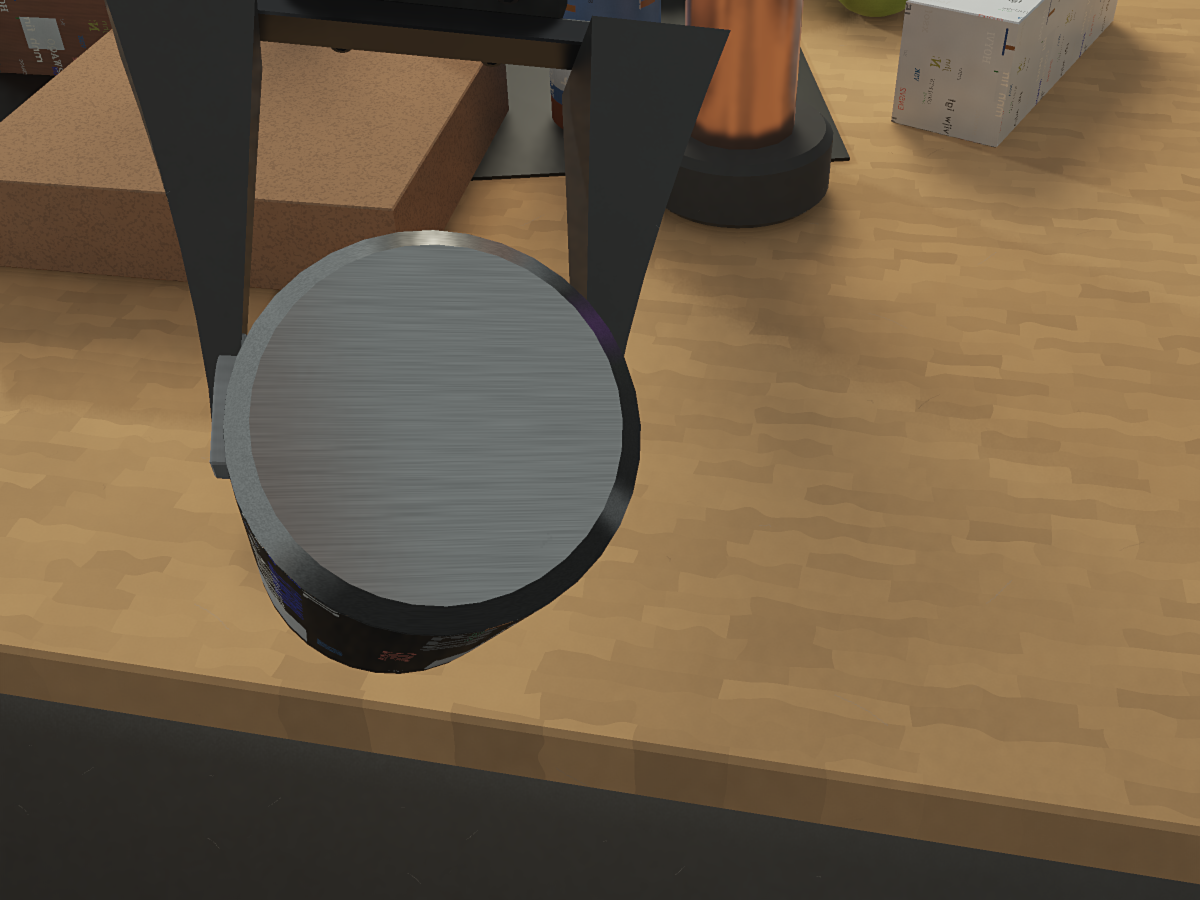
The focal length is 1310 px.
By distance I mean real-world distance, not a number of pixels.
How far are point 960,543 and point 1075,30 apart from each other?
43.6cm

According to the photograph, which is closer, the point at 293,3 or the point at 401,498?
the point at 401,498

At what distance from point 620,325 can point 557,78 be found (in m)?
0.497

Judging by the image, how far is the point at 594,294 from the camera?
269mm

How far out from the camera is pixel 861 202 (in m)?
0.679

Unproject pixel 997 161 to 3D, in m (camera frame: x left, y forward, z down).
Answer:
(-0.216, 0.709, -0.157)

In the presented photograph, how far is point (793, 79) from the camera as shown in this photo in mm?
639

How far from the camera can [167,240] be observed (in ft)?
2.025

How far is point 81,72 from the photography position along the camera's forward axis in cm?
70.7

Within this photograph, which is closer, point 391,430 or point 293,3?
point 391,430

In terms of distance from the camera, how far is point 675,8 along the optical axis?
883 mm

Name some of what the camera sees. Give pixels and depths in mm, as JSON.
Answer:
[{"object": "can", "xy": [427, 446], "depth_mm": 202}]

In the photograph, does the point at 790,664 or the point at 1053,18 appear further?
the point at 1053,18

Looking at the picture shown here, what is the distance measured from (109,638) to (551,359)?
308mm

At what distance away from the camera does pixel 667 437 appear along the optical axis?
53.5 centimetres

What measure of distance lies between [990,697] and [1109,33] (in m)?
0.573

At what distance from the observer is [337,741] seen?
1.472 ft

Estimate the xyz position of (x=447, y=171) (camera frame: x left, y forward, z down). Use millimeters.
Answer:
(77, 659, -140)
